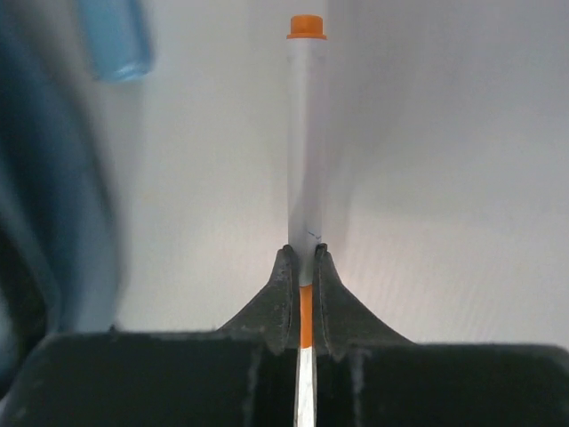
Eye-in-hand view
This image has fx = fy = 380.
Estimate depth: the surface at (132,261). 22.1 cm
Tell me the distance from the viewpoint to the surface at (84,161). 19.3 cm
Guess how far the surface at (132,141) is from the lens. 19.3 cm
